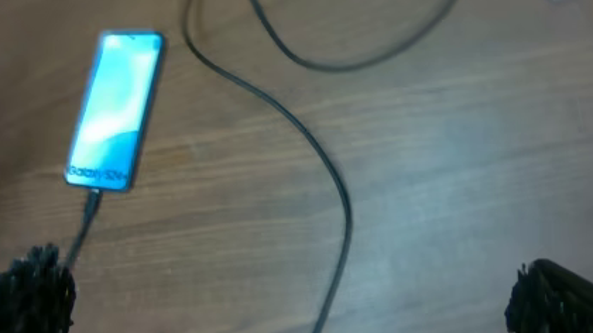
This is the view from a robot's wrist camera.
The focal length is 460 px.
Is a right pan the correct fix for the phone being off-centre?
no
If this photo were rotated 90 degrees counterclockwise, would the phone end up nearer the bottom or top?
bottom
